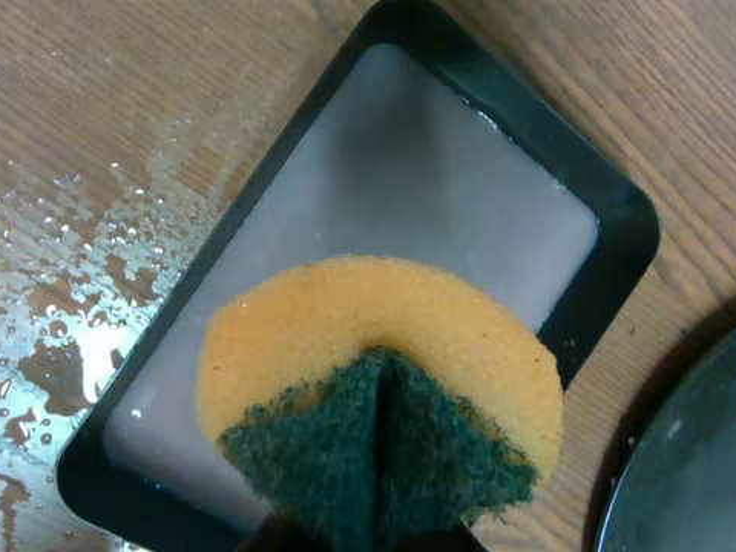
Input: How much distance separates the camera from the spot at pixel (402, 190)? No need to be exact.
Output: 262 mm
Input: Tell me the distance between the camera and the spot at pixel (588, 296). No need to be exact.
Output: 274 mm
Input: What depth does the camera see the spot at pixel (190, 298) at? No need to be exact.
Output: 246 mm
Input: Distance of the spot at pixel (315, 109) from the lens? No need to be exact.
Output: 243 mm
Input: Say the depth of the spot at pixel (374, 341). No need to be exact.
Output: 80 mm
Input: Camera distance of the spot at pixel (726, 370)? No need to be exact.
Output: 314 mm
